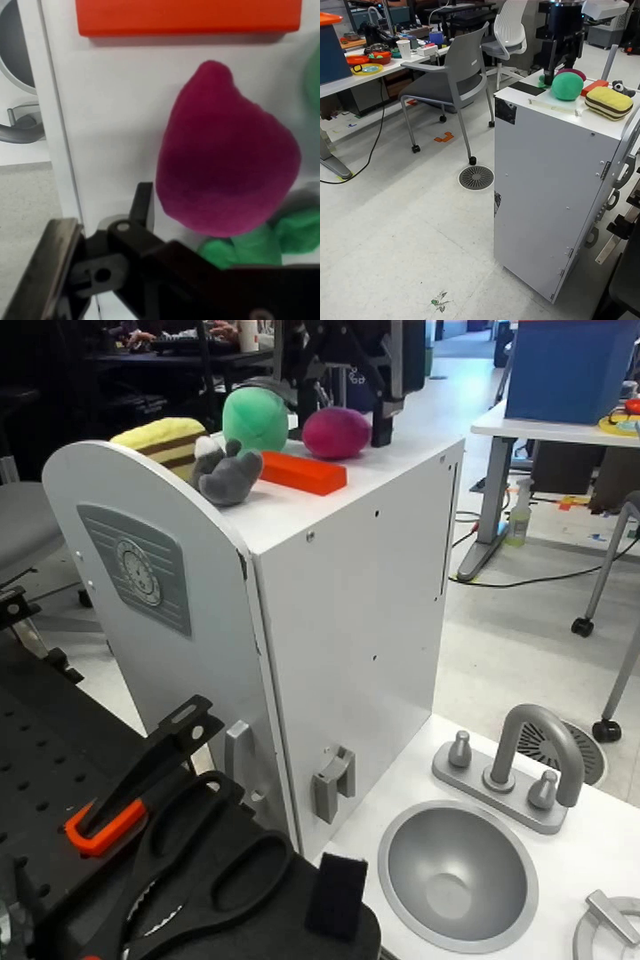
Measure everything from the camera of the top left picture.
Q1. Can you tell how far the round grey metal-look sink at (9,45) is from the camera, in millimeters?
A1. Roughly 525 mm

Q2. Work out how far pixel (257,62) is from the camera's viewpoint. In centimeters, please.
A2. Roughly 15.1 cm

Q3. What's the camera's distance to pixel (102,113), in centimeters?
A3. Roughly 15.7 cm

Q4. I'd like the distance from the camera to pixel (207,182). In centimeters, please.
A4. Roughly 12.6 cm

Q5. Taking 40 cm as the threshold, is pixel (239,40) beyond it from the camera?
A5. No

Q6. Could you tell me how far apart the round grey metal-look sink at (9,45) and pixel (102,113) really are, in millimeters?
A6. Roughly 448 mm

